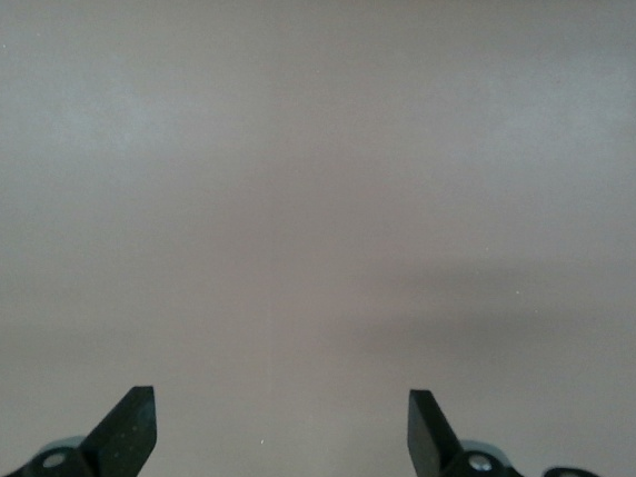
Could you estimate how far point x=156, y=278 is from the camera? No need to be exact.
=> around 58cm
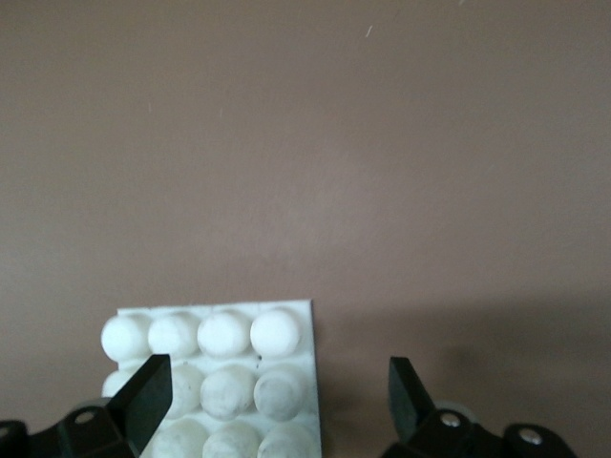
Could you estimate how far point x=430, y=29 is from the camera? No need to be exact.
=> around 22cm
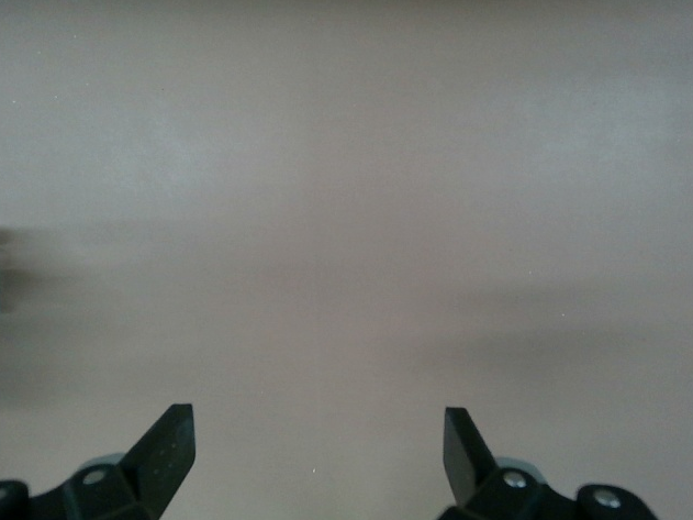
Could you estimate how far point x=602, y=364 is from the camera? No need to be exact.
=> around 60cm
